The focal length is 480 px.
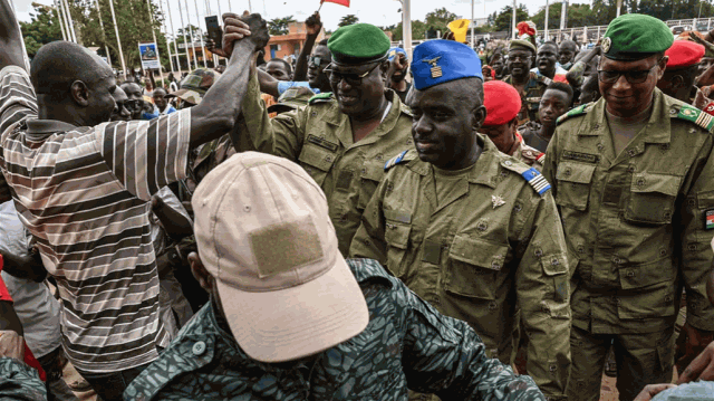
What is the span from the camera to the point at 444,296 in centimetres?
221

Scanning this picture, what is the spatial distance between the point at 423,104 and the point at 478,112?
0.26 metres

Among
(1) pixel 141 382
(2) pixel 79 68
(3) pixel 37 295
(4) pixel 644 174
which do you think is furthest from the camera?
(3) pixel 37 295

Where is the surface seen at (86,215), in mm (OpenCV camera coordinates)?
(-1104, 59, 1979)

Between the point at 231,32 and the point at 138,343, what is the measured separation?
4.88ft

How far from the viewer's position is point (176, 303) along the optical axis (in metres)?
3.58

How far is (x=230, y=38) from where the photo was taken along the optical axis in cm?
229

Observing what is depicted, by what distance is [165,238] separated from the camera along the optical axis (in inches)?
133

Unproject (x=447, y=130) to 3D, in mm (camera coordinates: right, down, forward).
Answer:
(399, -309, 2129)

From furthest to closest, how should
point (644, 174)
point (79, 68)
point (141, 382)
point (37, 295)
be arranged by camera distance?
point (37, 295) → point (644, 174) → point (79, 68) → point (141, 382)

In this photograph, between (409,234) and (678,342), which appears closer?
(409,234)

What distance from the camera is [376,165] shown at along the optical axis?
2885 millimetres

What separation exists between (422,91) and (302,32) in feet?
168

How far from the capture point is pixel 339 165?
9.96 ft

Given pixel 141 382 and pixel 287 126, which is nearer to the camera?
pixel 141 382

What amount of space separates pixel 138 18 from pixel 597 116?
36.6 meters

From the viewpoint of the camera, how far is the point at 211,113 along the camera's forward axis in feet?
6.46

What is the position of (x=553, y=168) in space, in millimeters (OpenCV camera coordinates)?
(1207, -198, 2973)

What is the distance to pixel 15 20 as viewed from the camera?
3.05m

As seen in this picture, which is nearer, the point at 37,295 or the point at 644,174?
the point at 644,174

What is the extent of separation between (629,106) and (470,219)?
1210 mm

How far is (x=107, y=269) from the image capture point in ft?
6.84

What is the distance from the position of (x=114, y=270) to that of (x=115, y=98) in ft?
2.65
